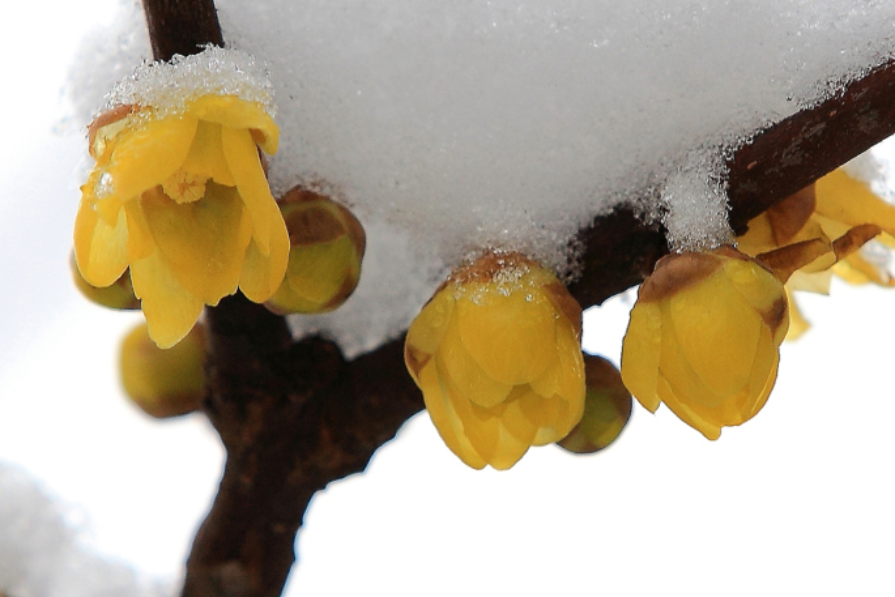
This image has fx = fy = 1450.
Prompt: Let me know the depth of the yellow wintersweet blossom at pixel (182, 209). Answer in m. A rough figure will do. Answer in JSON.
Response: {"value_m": 0.13}

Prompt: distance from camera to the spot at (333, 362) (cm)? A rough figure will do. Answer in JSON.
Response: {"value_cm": 17}

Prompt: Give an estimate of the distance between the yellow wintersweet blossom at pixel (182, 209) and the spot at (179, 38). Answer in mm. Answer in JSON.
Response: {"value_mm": 16}

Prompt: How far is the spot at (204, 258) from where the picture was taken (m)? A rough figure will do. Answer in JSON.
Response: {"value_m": 0.13}

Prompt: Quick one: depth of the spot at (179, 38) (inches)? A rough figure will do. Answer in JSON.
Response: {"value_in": 5}

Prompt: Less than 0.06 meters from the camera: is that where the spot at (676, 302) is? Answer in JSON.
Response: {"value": false}

